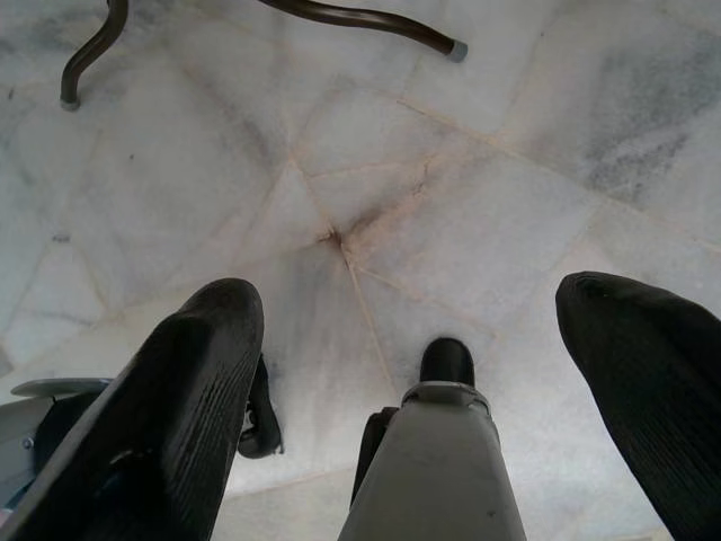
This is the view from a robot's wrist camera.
distance from camera to the surface at [258, 37]? Reply in plain English. -> 718 millimeters, roughly.
Report the depth value at the pale marble floor seen at [451, 191]. Reply in plain English. -> Somewhere near 643 millimeters.
Compared with the curved table leg seen at [348, 17], is the surface at [453, 156] closer to the camera? Yes or no? -> no
Is the surface at [684, 340] nearer the camera than the surface at [77, 56] is? Yes or no? -> yes
How much distance lies between the pale marble floor seen at [451, 191] and the curved table leg seen at [348, 17], point to point? Reply in plain English. -> About 262 millimeters apart.
